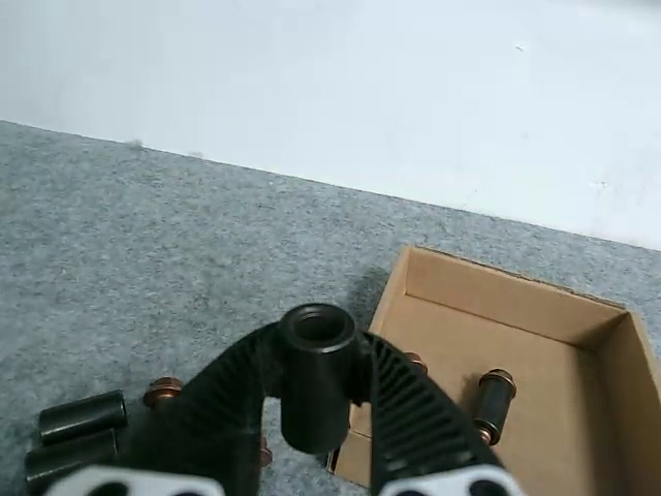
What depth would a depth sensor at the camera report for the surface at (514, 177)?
0.441 metres
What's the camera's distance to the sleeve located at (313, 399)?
0.116 metres
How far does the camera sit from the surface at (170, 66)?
0.425 metres
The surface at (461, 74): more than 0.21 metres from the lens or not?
yes
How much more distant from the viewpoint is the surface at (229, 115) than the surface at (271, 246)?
0.080 metres
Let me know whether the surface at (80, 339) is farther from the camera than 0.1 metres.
yes
